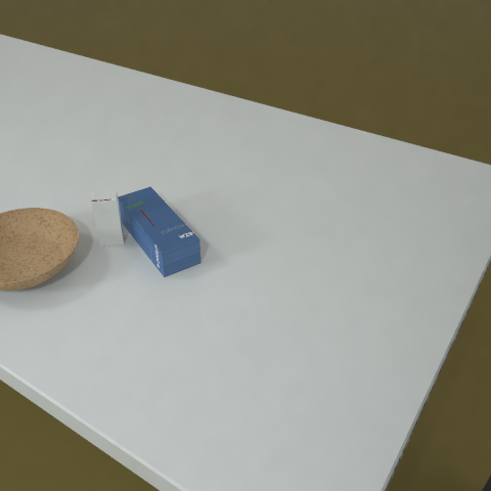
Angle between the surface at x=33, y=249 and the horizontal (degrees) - 0°
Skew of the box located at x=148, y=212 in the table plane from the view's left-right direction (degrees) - 57°
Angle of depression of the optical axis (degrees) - 39°
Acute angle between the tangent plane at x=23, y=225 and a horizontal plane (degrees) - 48°
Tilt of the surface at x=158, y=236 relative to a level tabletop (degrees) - 1°
